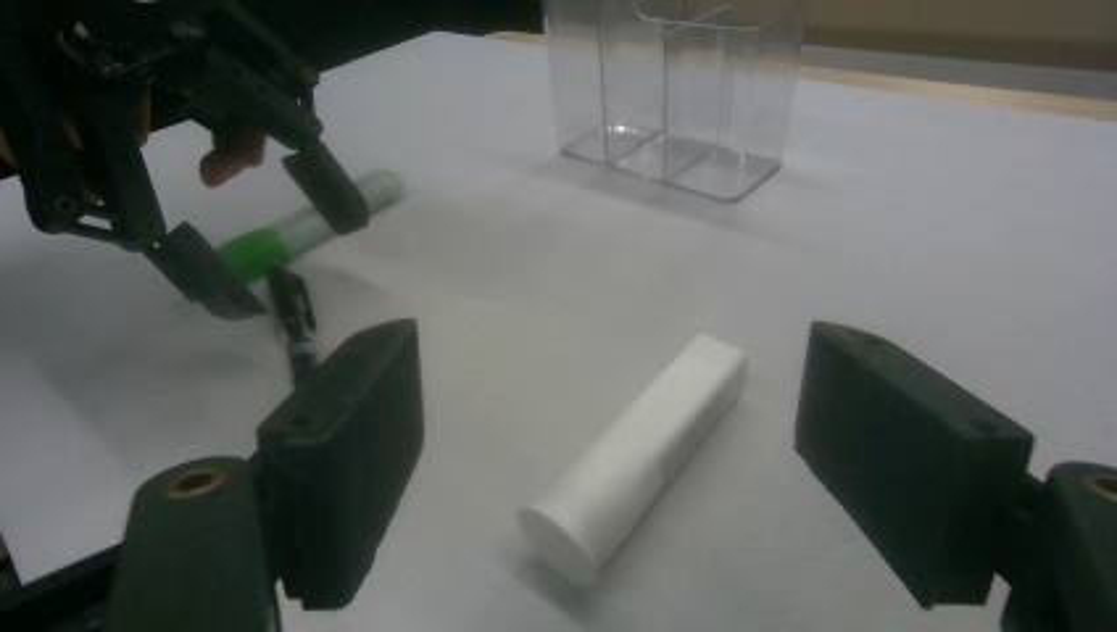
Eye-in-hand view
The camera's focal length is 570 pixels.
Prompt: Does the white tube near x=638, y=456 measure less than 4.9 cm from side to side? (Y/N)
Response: Y.

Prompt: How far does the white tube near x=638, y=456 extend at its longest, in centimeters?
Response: Approx. 9.1 cm.

